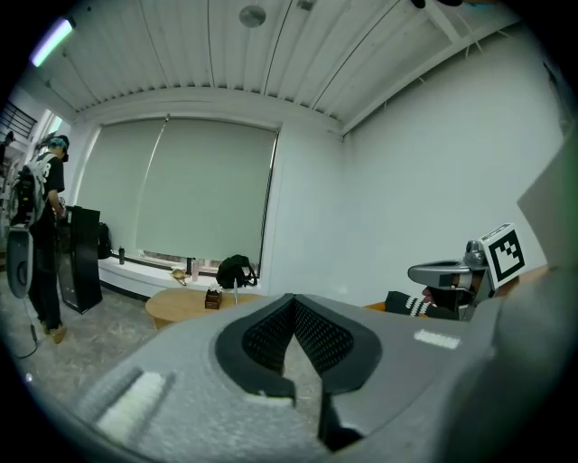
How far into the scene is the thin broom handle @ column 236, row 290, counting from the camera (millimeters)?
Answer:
about 803 millimeters
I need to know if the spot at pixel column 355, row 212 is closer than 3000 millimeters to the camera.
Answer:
yep
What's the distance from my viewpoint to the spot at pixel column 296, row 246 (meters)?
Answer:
about 1.634 meters
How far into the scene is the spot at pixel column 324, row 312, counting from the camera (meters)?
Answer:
about 0.075 meters
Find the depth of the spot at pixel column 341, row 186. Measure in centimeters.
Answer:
about 185.2 centimeters
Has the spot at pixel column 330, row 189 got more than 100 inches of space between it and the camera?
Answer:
nope
